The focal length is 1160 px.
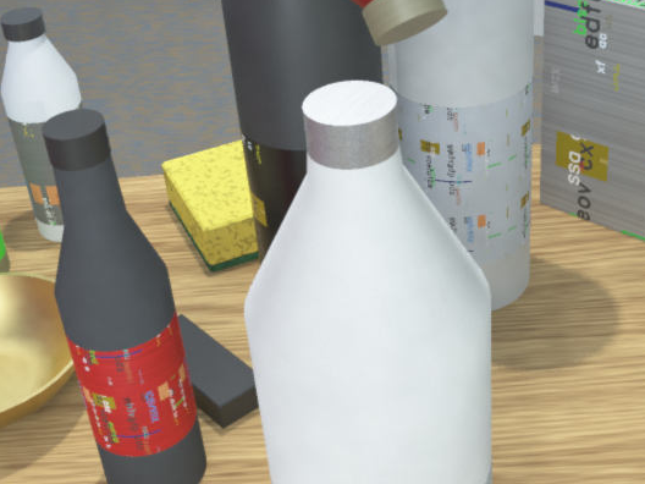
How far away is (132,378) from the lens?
602 millimetres

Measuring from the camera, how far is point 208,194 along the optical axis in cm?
85.5

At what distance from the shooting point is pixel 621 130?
0.792m

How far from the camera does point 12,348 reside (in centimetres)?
78.0

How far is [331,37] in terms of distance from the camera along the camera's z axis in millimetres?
628

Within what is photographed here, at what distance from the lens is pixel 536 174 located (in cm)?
91.1

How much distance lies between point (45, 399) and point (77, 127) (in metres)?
0.219

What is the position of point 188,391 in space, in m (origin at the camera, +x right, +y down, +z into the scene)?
(-0.074, 0.083, 0.640)

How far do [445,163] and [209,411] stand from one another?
209 millimetres

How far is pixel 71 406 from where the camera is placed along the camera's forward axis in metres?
0.733

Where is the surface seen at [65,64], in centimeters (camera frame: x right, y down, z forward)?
(-18.7, -12.9, 84.1)

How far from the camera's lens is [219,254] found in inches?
32.82

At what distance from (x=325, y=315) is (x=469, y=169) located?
1.149 feet

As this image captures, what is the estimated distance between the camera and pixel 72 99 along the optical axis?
84.2 centimetres

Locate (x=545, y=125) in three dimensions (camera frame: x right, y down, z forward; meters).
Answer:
(0.159, -0.083, 0.836)
